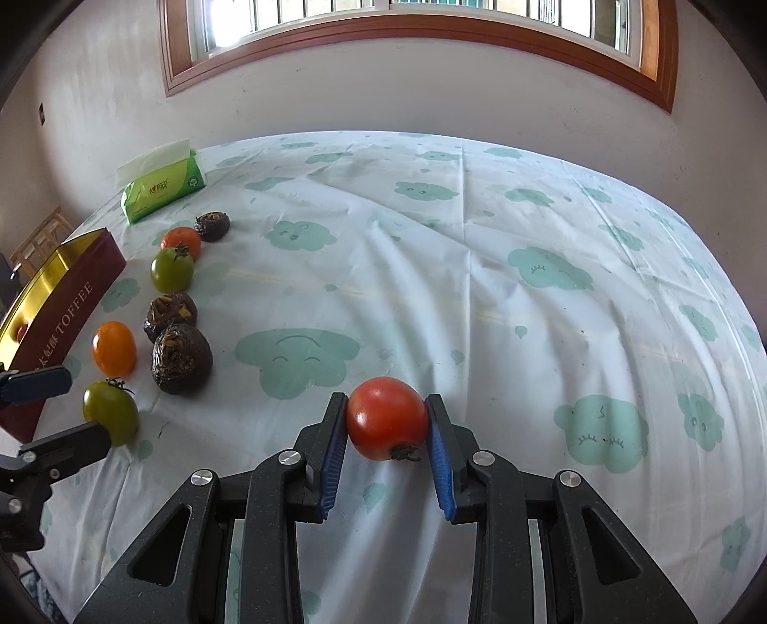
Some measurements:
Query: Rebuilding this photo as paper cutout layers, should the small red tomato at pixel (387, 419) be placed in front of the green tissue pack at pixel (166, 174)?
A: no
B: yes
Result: B
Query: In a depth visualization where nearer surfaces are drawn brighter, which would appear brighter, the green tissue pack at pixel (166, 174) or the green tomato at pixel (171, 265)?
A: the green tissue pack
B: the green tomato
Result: B
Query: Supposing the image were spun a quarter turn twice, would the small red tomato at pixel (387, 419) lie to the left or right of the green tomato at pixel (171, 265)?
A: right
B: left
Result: B
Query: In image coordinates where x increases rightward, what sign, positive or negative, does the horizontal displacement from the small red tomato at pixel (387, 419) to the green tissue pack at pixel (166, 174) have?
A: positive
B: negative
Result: B
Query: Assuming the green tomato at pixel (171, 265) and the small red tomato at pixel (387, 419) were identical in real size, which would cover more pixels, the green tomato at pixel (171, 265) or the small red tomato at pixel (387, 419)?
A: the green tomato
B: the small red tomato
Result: B
